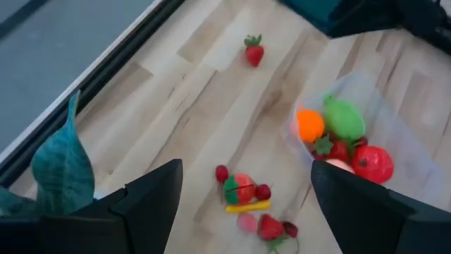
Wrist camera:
Suppose a straight sweep across the picture passes the red tomato located at 373,166 and then the red strawberry located at 271,229. Does it end on the left or right side?

left

Would denying that the red strawberry located at 271,229 is to the left of the red tomato located at 373,166 be a mistake?

yes

Picture a shutter sliding down over the image from the top. Which gets covered first: the red strawberry located at 271,229 or the red tomato located at 373,166?

the red tomato

